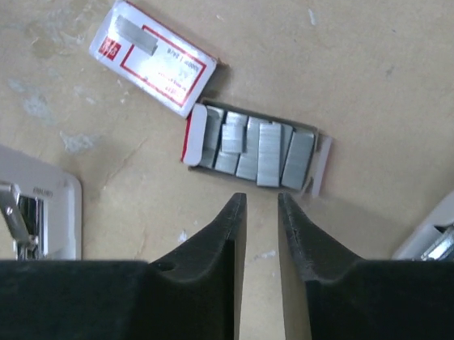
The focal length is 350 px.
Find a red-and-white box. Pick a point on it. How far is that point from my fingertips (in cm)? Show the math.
Where the fingertips would meet: pixel (261, 199), depth ~ 15.0 cm
Red-and-white box: pixel (136, 46), depth ~ 19.3 cm
Ahead = object depth - fingertip depth = 19.3 - 15.0 = 4.3 cm
Right of the fingertips ~ -7.0 cm
Down from the fingertips ~ -8.0 cm
Straight-line distance = sqrt(ahead**2 + right**2 + down**2) = sqrt(4.3**2 + (-7.0)**2 + (-8.0)**2) = 11.5 cm
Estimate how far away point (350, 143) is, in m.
0.203
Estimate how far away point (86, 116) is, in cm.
21.6
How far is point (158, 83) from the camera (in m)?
0.194
